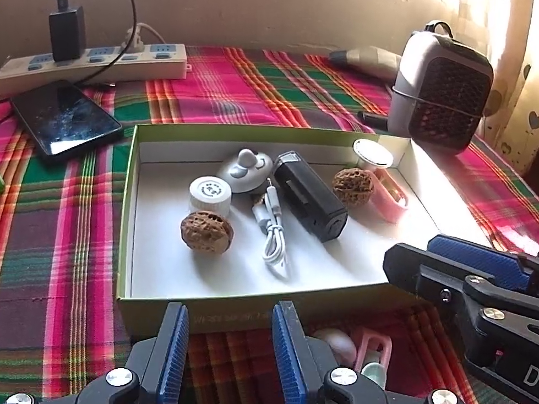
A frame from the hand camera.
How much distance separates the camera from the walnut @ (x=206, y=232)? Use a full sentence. The distance between the lens and the walnut @ (x=206, y=232) is 0.184 m.
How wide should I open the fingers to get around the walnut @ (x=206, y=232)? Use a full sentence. The span of the walnut @ (x=206, y=232) from edge to edge is 0.029 m.
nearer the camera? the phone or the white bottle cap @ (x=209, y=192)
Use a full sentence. Looking at the phone and the white bottle cap @ (x=209, y=192), the camera sits closer to the white bottle cap.
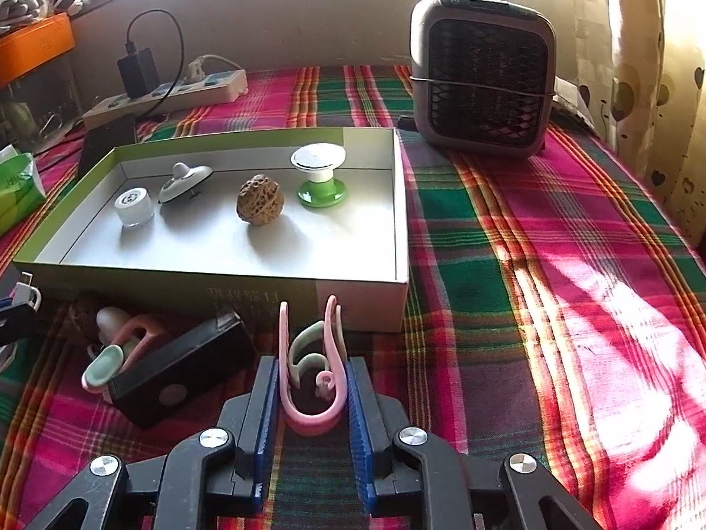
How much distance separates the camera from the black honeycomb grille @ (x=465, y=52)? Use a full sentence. The distance between the lens and the black honeycomb grille @ (x=465, y=52) is 0.212 m.
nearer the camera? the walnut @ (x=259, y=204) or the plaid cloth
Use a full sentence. Looking at the walnut @ (x=259, y=204) and the plaid cloth, the camera sits closer to the plaid cloth.
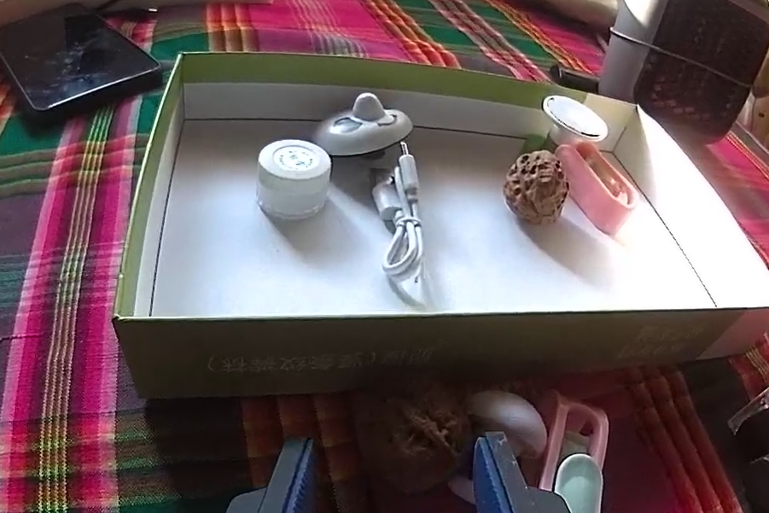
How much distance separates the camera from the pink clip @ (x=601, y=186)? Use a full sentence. The distance between the lens and the pink clip @ (x=601, y=186) is 0.219 m.
